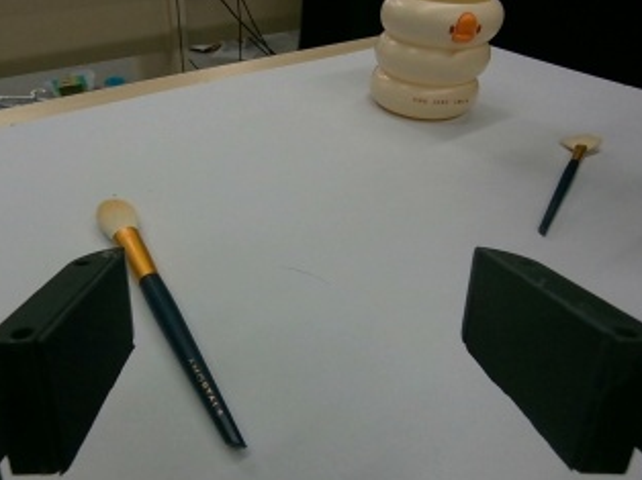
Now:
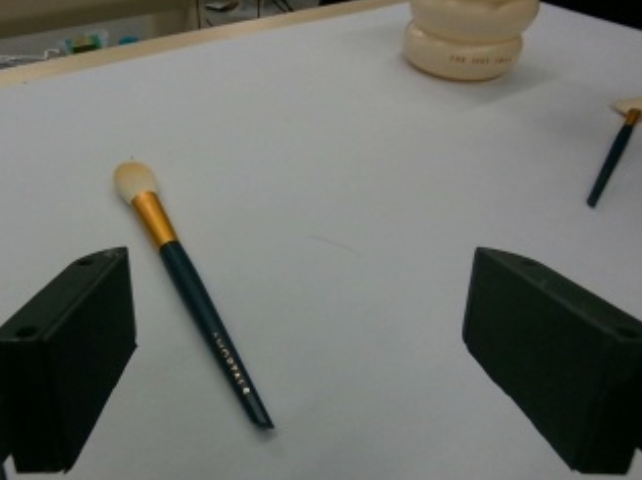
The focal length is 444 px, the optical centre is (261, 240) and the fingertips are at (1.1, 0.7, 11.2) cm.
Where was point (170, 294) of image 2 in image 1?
[149, 323]
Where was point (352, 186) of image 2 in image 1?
[323, 219]
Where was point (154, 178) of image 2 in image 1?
[135, 214]
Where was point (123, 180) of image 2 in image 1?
[106, 216]
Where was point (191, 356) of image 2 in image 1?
[168, 381]
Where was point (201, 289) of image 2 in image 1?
[179, 318]
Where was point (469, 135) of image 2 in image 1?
[431, 170]
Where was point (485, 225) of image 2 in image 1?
[447, 253]
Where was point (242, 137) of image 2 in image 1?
[220, 175]
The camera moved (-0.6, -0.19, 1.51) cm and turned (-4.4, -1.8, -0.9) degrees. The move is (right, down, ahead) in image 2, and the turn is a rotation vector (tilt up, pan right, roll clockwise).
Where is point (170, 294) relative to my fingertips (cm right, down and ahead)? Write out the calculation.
Same point in image 1: (149, 323)
Lens distortion: small
With the camera's turn undone = (149, 323) rotated by (4.4, 1.8, 0.9) degrees = (164, 286)
Disparity in y = 286 - 294 = -8 px, too small to triangulate
Depth by eye: about 21.2 cm
Right of the camera = (x - centre x) * depth / focal length = (170 - 261) * 21.2 / 444 = -4.3 cm
Down from the camera = (y - centre y) * depth / focal length = (294 - 240) * 21.2 / 444 = 2.6 cm
From the fingertips = (right, down, depth) - fingertips = (-4.3, 2.6, 21.2) - (1.1, 0.7, 11.2) = (-5.4, 1.9, 10.0) cm
Would closing now pinch that exact spot? no
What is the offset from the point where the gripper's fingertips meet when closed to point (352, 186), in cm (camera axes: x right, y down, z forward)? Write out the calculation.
Same point in image 1: (323, 219)
Lens distortion: small
With the camera's turn undone = (323, 219) rotated by (4.4, 1.8, 0.9) degrees = (338, 186)
Disparity in x = 338 - 352 = -14 px
Pixels from centre = 338 - 261 = 77 px
Depth = (focal length * move right - pixels from centre * move ahead) / disparity = (444 * (-0.6) - 77 * 1.51) / (-14) = (-266.4 - 116.27) / (-14) = -382.67 / (-14) = 27.3 cm
Right of the camera = (x - centre x) * depth / focal length = (352 - 261) * 27.3 / 444 = 5.6 cm
Down from the camera = (y - centre y) * depth / focal length = (186 - 240) * 27.3 / 444 = -3.3 cm
From the fingertips = (right, down, depth) - fingertips = (5.6, -3.3, 27.3) - (1.1, 0.7, 11.2) = (4.5, -4.0, 16.1) cm
Would closing now pinch that exact spot? no
